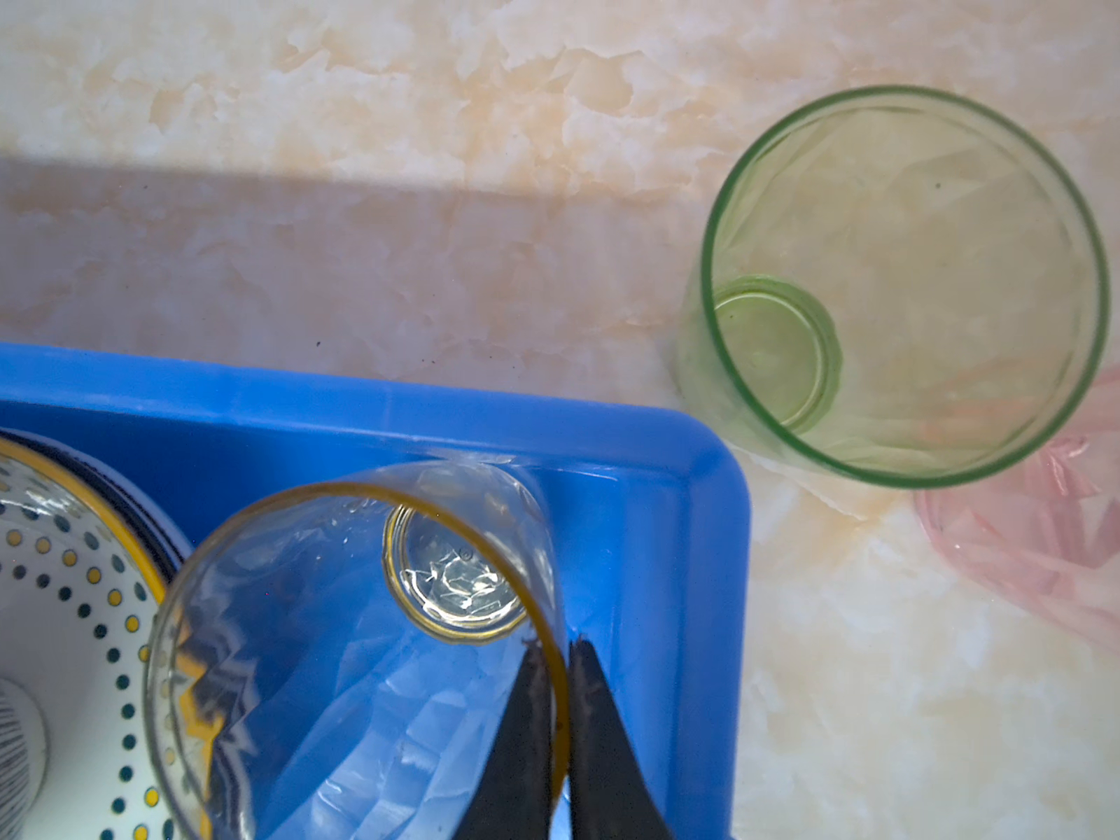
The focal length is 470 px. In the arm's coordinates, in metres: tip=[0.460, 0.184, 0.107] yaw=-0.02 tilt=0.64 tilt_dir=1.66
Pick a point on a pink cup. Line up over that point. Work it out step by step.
Pink cup: at (1104, 554)
Where the gripper would land: (551, 667)
Offset right in the picture: about 0.198 m
Offset up in the picture: about 0.009 m
Picture right, in the arm's axes = (cos(yaw), sin(yaw)) = (cos(-0.02), sin(-0.02)) = (1.000, -0.020)
Picture up, in the arm's axes = (-sin(yaw), cos(yaw)) = (0.020, 1.000)
Move = offset right * picture right + offset up * picture up = 0.198 * (1.000, -0.020) + 0.009 * (0.020, 1.000) = (0.198, 0.005) m
Target = tip + move = (0.460, 0.184) + (0.198, 0.005) = (0.658, 0.189) m
Length of the move = sqrt(0.198^2 + 0.005^2) = 0.198 m
Already lined up (within 0.02 m)? 0.198 >= 0.02, so no
